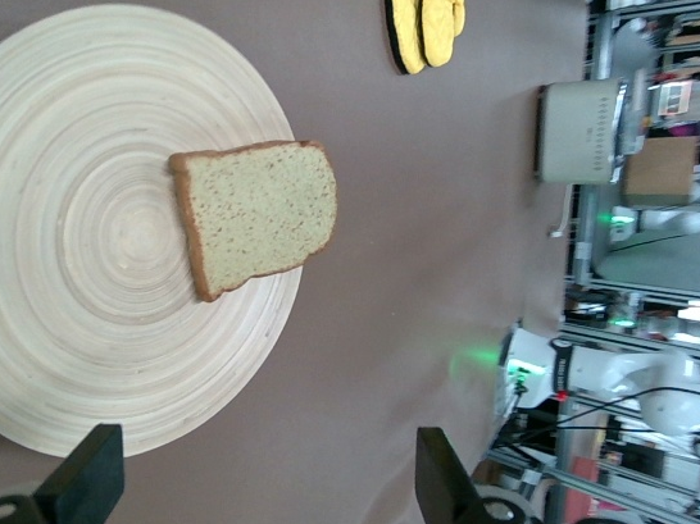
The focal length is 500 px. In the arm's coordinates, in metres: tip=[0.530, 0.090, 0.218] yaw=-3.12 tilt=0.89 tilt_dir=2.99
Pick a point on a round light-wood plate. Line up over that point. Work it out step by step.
Round light-wood plate: at (58, 314)
Going straight down, the gripper lands at: (18, 311)
Error right in the image ≈ 0.025 m
Error up in the image ≈ -0.011 m
Image right, in the arm's axes = (cos(yaw), sin(yaw)) = (cos(-3.12), sin(-3.12)) = (-1.000, -0.022)
Image up, in the arm's axes = (-sin(yaw), cos(yaw)) = (0.022, -1.000)
Move = error right * image right + error up * image up = 0.025 * (-1.000, -0.022) + (-0.011) * (0.022, -1.000) = (-0.025, 0.010) m
Goal = tip + move = (0.530, 0.090) + (-0.025, 0.010) = (0.505, 0.100) m
Distance to move = sqrt((-0.025)^2 + 0.010^2) = 0.027 m
Lined up before the move (within 0.02 m)? 0.027 >= 0.02, so no
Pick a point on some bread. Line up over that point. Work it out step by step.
Bread: at (257, 204)
Going straight down, the gripper lands at: (18, 311)
Error right in the image ≈ 0.181 m
Error up in the image ≈ 0.044 m
Image right, in the arm's axes = (cos(yaw), sin(yaw)) = (cos(-3.12), sin(-3.12)) = (-1.000, -0.022)
Image up, in the arm's axes = (-sin(yaw), cos(yaw)) = (0.022, -1.000)
Move = error right * image right + error up * image up = 0.181 * (-1.000, -0.022) + 0.044 * (0.022, -1.000) = (-0.180, -0.048) m
Goal = tip + move = (0.530, 0.090) + (-0.180, -0.048) = (0.350, 0.042) m
Distance to move = sqrt((-0.180)^2 + (-0.048)^2) = 0.186 m
Lined up before the move (within 0.02 m)? 0.186 >= 0.02, so no
